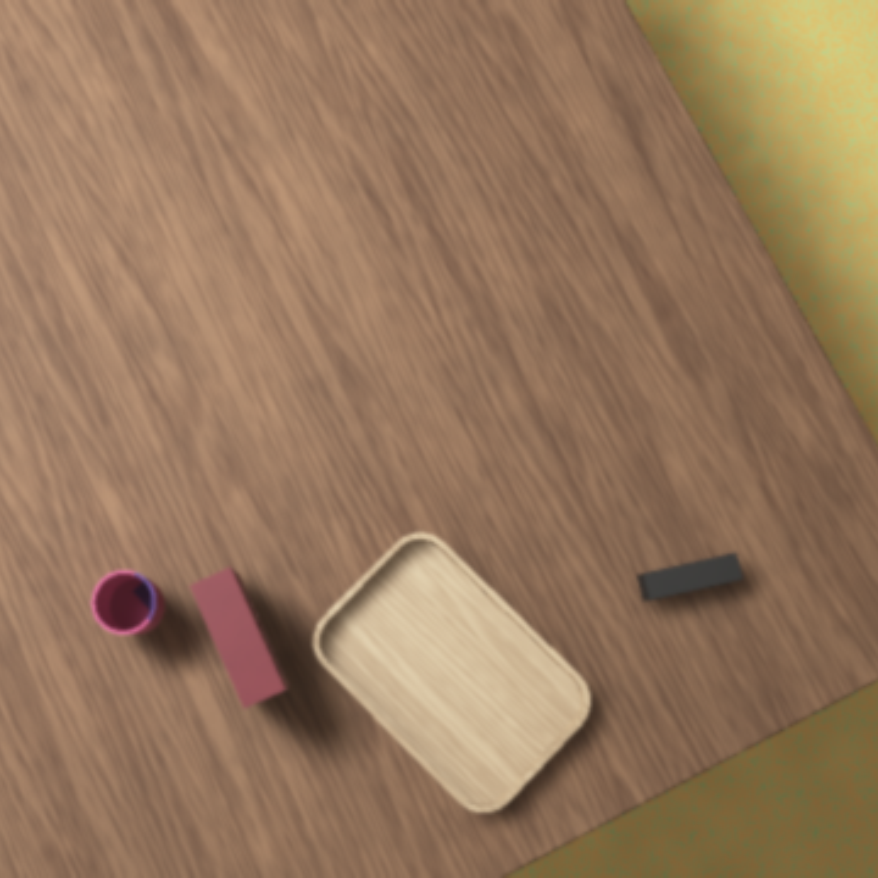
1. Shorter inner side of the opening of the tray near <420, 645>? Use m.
0.13
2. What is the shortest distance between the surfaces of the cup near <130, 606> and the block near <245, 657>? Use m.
0.03
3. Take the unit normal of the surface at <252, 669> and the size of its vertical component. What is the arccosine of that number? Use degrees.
0
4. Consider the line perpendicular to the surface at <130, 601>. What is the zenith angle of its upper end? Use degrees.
1
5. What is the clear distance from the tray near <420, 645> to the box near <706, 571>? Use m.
0.08
